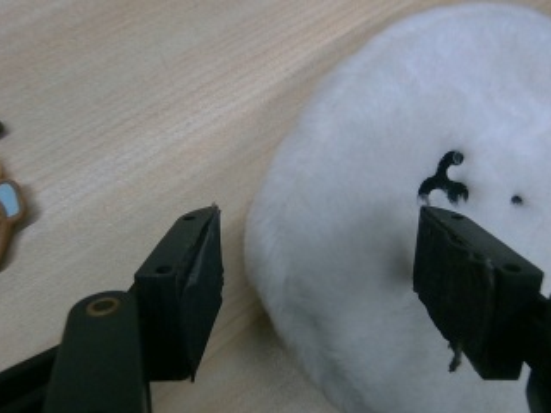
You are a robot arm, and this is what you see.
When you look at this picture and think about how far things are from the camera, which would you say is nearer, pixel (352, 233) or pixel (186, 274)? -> Pixel (186, 274)
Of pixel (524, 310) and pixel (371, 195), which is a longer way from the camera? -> Pixel (371, 195)
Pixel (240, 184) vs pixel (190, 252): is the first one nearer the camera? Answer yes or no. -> No
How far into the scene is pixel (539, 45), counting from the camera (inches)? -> 5.1 inches
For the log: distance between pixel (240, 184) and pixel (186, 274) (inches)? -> 2.2 inches
